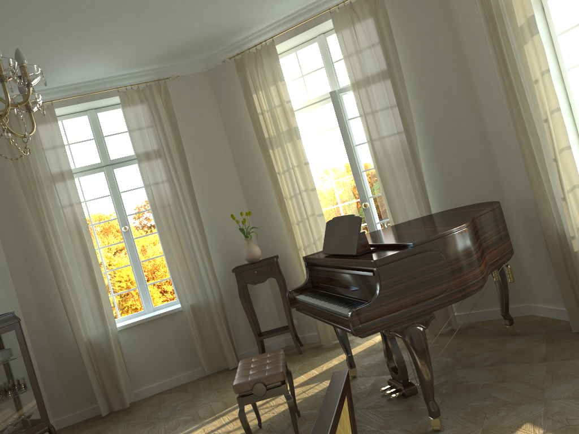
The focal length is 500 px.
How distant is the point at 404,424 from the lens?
335cm

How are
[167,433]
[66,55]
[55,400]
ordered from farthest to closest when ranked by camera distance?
1. [55,400]
2. [66,55]
3. [167,433]

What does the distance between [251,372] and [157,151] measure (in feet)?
10.2

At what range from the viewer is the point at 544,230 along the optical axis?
4029 millimetres

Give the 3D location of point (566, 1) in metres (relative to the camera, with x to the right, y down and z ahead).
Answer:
(2.16, -1.68, 3.91)

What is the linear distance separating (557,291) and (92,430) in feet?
15.2

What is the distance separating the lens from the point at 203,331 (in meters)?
5.78

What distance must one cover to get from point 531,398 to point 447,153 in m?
2.46

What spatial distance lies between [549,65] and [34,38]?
431 cm

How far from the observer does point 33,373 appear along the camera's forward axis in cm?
480

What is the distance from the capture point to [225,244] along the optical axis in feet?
19.7

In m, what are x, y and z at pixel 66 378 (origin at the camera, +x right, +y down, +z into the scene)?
(-2.43, 1.76, 5.47)

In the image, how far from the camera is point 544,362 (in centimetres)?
368

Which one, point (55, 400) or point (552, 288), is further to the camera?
point (55, 400)

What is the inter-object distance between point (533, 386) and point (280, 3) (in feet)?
13.3

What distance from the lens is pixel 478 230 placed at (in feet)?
11.9

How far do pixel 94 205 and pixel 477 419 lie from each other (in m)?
4.70

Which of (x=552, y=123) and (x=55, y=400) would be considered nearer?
(x=552, y=123)

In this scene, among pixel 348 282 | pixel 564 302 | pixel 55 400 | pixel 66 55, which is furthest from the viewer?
pixel 55 400

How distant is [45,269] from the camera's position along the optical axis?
18.0 feet

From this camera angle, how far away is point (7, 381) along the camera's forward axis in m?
4.58

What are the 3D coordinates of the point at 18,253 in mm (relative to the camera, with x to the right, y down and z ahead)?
(-2927, 395, 5424)
